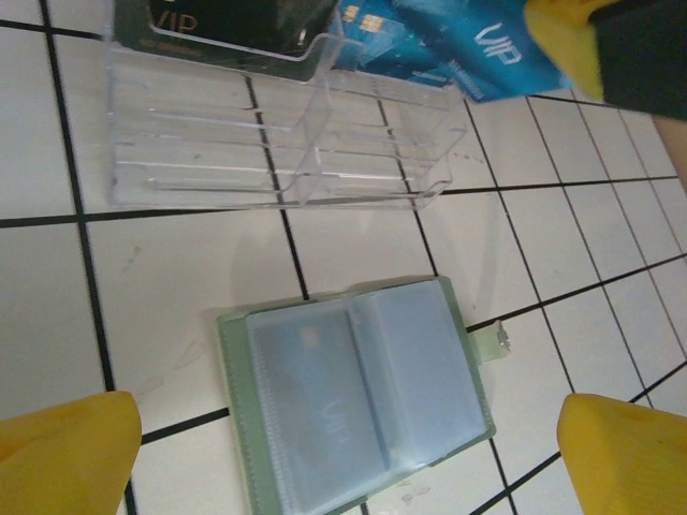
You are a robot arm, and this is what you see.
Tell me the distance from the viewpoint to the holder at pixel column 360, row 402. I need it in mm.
218 mm or so.
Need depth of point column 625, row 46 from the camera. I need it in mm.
Depth: 115 mm.
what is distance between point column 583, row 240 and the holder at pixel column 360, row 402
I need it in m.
That's roughly 0.294 m.
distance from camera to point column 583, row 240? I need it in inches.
I'd estimate 15.5 in.
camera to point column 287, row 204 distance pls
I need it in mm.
I'd estimate 244 mm.
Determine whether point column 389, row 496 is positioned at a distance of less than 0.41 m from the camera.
Yes.
